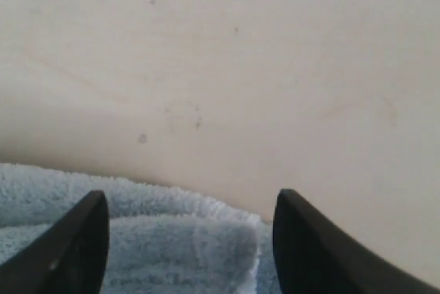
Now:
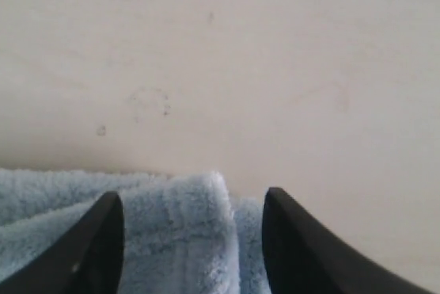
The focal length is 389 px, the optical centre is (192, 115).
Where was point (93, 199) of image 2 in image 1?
[131, 202]
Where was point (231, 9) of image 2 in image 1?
[257, 20]
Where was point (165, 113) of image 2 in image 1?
[197, 125]
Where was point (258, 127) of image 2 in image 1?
[290, 139]
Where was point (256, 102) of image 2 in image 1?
[287, 114]
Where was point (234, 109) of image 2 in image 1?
[264, 121]
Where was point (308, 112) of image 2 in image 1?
[346, 124]
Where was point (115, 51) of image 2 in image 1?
[150, 68]
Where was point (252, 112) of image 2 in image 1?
[284, 123]
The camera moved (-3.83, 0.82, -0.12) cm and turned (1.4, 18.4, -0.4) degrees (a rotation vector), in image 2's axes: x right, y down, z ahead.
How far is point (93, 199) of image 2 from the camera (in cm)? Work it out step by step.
Match in image 1: (131, 202)
Lens distortion: small
Without the rotation = (131, 202) rotated by (-1.4, -18.4, 0.4) degrees = (-11, 222)
Disparity in x = -11 - 93 = -104 px
Pixels from centre = -11 - 192 = -203 px
Depth = (focal length * move right - pixels from centre * move ahead) / disparity = (389 * (-3.83) - (-203) * (-0.12)) / (-104) = (-1489.87 - 24.36) / (-104) = -1514.23 / (-104) = 14.6 cm
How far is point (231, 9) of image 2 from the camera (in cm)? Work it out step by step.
Match in image 1: (257, 20)
Lens distortion: small
Without the rotation = (257, 20) rotated by (-1.4, -18.4, 0.4) degrees = (132, 30)
Disparity in x = 132 - 231 = -99 px
Pixels from centre = 132 - 192 = -60 px
Depth = (focal length * move right - pixels from centre * move ahead) / disparity = (389 * (-3.83) - (-60) * (-0.12)) / (-99) = (-1489.87 - 7.2) / (-99) = -1497.07 / (-99) = 15.1 cm
